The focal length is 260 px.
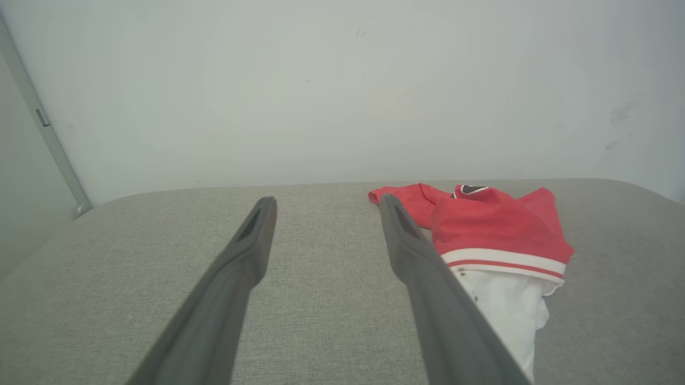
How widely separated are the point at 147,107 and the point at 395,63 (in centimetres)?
52.0

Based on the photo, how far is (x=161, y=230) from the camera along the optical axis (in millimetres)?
350

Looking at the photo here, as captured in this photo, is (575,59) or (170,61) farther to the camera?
(575,59)

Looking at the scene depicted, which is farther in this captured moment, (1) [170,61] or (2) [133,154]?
(2) [133,154]

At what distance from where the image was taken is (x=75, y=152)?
56.1 cm

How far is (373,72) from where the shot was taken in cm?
54.8

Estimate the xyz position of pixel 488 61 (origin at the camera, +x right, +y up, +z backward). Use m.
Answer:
(0.322, 0.270, -0.565)

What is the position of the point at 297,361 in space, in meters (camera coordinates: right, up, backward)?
(-0.034, -0.140, -0.206)

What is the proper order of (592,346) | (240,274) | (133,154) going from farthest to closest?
(133,154) > (592,346) > (240,274)

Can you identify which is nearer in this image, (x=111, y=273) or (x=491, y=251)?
(x=491, y=251)

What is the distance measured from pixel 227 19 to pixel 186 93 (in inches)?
6.61

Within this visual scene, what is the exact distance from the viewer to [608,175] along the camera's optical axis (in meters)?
0.76

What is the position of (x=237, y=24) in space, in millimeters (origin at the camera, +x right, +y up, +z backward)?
(-191, 301, -485)

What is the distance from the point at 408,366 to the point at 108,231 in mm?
407

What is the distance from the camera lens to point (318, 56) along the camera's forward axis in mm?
524

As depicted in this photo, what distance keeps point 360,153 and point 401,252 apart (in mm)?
557

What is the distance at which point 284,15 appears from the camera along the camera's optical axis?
48.7cm

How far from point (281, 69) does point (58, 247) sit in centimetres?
44.9

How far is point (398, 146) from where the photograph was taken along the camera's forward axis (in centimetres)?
63.1

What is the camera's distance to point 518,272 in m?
0.21

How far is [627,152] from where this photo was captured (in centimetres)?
73.3

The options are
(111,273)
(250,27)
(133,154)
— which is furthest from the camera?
(133,154)

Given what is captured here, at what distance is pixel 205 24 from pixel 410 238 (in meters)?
0.57
